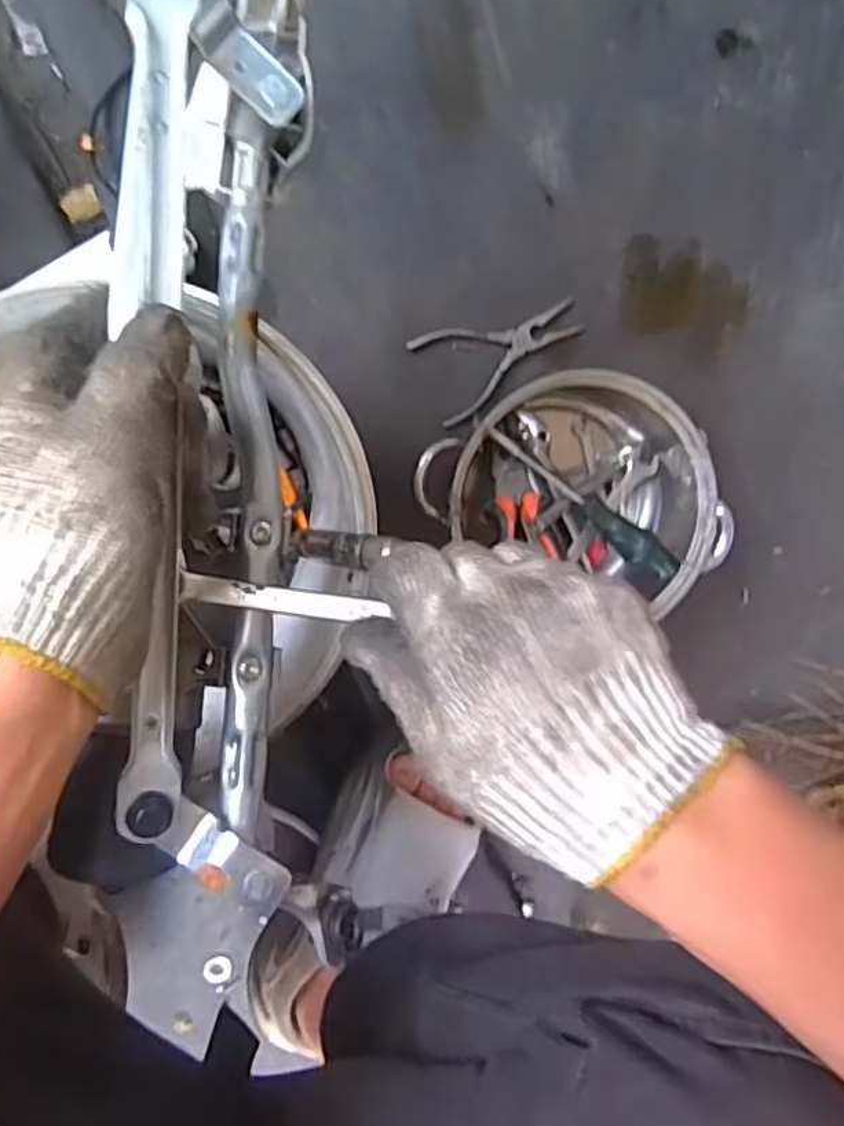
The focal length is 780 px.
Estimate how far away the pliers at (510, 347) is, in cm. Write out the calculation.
Edges: (571, 298), (445, 429)
Real size across the line of sight ≈ 15.6 cm
Size in the image = sqrt((571 - 445)^2 + (429 - 298)^2) = 182 px
Depth = focal length * real size / size in the image = 780 * 15.6 / 182 = 66.9 cm
